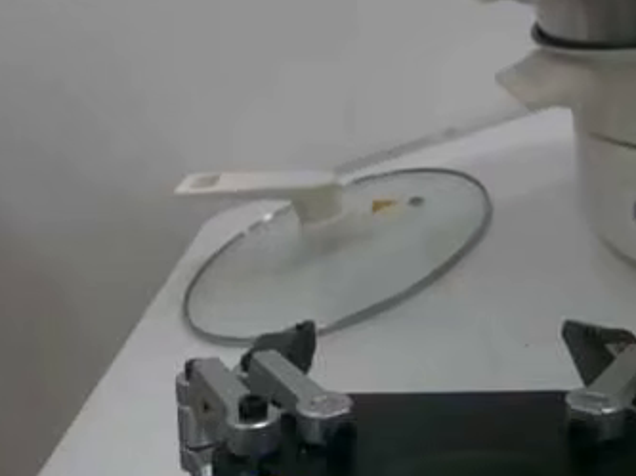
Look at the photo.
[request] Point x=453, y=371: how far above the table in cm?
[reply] About 0.0 cm.
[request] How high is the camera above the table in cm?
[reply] About 23.5 cm.
